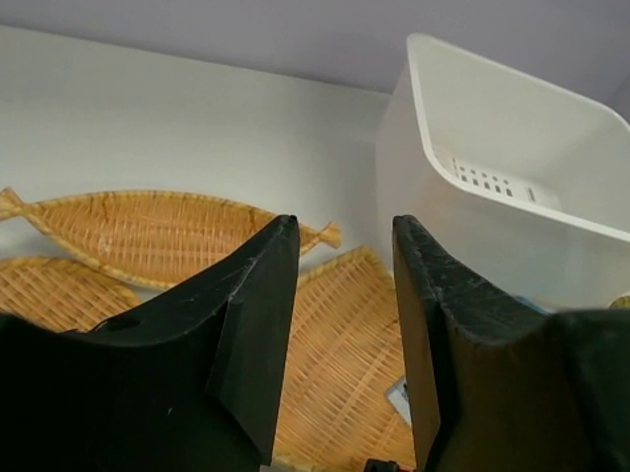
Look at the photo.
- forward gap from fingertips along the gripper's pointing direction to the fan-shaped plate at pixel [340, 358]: 7.9 cm
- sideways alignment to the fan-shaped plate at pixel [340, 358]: left by 1.5 cm
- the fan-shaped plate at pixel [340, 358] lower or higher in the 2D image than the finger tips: lower
